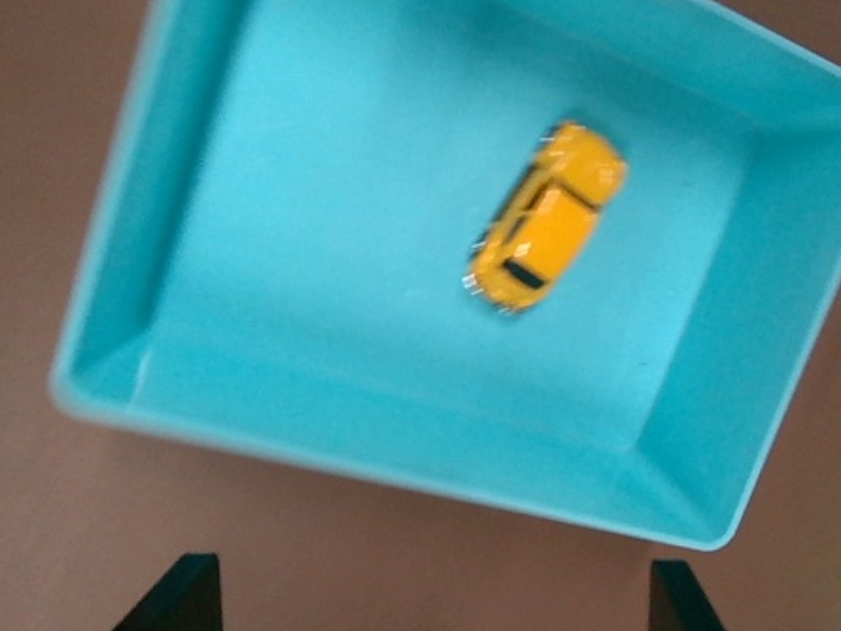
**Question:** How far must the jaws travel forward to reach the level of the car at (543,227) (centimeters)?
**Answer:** 23.1 cm

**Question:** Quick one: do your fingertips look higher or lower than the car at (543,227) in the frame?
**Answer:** lower

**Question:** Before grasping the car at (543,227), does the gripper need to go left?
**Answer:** no

